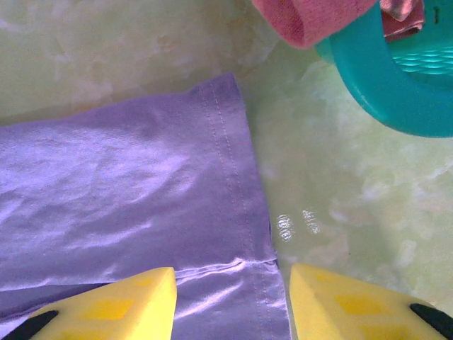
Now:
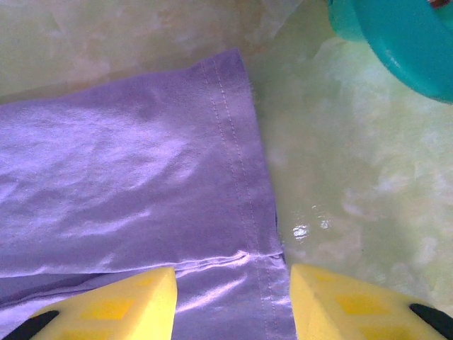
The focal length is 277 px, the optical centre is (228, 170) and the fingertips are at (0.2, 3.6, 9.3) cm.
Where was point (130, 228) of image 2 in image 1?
[133, 239]
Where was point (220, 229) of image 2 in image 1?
[218, 238]
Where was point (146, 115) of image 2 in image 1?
[149, 135]
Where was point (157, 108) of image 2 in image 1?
[159, 128]
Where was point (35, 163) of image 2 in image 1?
[40, 179]
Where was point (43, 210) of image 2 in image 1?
[48, 223]
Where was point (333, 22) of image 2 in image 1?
[318, 48]
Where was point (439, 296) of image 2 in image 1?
[420, 295]
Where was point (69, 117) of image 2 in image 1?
[75, 137]
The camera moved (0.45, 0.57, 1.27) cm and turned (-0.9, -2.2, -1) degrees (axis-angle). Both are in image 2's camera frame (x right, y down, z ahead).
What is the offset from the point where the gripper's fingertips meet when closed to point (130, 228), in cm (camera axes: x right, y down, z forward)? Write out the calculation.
In image 1: (133, 239)
Lens distortion: small
With the camera's turn undone = (133, 239) rotated by (0.9, 2.2, 1) degrees = (144, 232)
Parallax in x = 144 − 130 = 14 px
Pixels from centre = 144 − 228 = -84 px
Depth = (focal length × move right − pixels from centre × move ahead) / parallax = (277 × 0.45 − (-84) × 1.27) / 14 = (124.65 − (-106.68)) / 14 = 231.33 / 14 = 16.5 cm
Right of the camera = (x − centre x) × depth / focal length = (130 − 228) × 16.5 / 277 = -5.8 cm
Down from the camera = (y − centre y) × depth / focal length = (228 − 170) × 16.5 / 277 = 3.5 cm
Offset = (right, down, depth) − fingertips = (-5.8, 3.5, 16.5) − (0.2, 3.6, 9.3) = (-6.0, -0.1, 7.2) cm
Between the fingers? no
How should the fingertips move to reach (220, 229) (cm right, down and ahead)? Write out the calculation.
In image 1: (218, 238)
Lens distortion: small
With the camera's turn undone = (218, 238) rotated by (0.9, 2.2, 1) degrees = (228, 233)
Parallax in x = 228 − 220 = 8 px, too small to triangulate
Depth by eye ≈ 17.5 cm
Right of the camera = (x − centre x) × depth / focal length = (220 − 228) × 17.5 / 277 = -0.5 cm
Down from the camera = (y − centre y) × depth / focal length = (229 − 170) × 17.5 / 277 = 3.7 cm
Offset = (right, down, depth) − fingertips = (-0.5, 3.7, 17.5) − (0.2, 3.6, 9.3) = (-0.7, 0.1, 8.2) cm
Between the fingers? no
